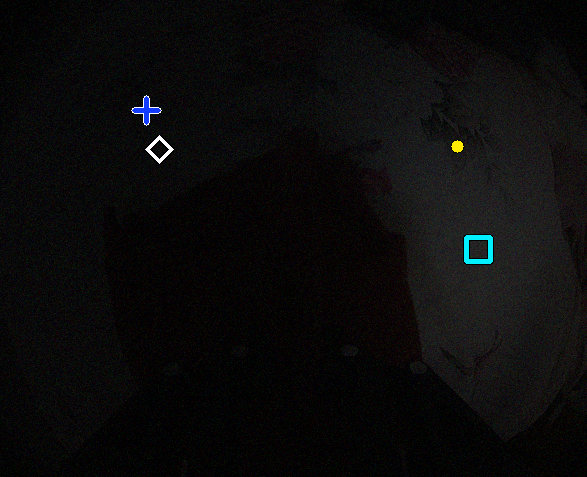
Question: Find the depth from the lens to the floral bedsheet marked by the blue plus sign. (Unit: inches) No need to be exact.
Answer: 8 inches

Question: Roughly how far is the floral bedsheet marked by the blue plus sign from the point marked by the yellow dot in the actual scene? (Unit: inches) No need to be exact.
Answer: 14 inches

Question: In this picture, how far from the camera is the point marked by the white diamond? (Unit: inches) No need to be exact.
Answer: 8 inches

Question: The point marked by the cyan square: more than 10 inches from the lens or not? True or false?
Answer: false

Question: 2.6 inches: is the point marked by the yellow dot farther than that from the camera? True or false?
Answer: true

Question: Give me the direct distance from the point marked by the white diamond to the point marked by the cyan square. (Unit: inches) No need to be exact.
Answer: 14 inches

